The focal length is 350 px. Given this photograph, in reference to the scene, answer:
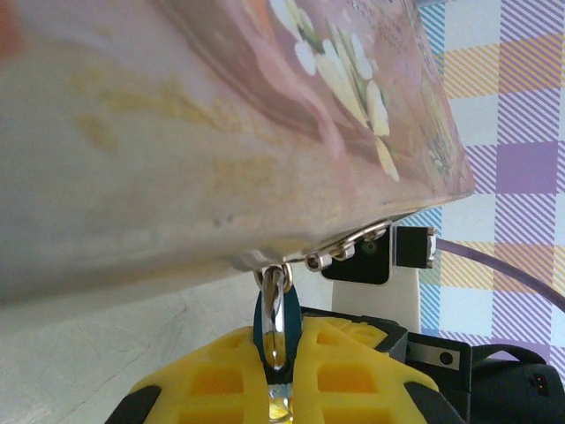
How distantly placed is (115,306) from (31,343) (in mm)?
42

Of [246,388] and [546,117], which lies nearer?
[246,388]

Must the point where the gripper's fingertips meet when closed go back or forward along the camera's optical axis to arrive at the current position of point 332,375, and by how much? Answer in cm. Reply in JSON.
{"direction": "back", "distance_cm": 2.3}

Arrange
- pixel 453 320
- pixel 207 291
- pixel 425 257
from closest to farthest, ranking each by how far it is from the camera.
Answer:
pixel 425 257 → pixel 207 291 → pixel 453 320

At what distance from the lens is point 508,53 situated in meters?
0.60

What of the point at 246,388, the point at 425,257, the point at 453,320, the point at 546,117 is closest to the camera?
the point at 246,388

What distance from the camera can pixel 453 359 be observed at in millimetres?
167

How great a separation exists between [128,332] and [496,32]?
0.73 m

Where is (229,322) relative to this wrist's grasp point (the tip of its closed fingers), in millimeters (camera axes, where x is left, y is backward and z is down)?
(40, -189, 54)

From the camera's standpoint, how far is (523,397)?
0.654 ft

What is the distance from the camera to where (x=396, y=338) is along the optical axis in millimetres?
147

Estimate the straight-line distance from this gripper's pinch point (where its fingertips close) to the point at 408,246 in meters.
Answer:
0.12

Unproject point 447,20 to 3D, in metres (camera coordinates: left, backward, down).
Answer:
(-0.313, -0.632, -0.354)

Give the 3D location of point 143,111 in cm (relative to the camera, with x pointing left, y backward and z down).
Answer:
(1.6, -4.1, -1.2)

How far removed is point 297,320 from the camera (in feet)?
0.27

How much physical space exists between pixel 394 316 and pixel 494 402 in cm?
8.3

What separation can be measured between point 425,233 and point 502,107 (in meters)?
0.56

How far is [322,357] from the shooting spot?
0.07 m

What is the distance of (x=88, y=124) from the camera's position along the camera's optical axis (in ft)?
0.12

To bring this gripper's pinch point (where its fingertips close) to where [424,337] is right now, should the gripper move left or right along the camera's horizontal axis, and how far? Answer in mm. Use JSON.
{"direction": "right", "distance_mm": 75}

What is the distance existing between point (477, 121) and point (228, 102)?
2.280 ft

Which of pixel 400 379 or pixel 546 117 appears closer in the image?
pixel 400 379

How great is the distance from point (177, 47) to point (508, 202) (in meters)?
0.70

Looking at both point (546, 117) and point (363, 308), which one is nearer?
point (363, 308)

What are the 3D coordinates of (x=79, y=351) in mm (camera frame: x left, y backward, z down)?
(94, -163, 66)

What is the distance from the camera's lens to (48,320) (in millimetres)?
149

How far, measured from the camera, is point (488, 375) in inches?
8.46
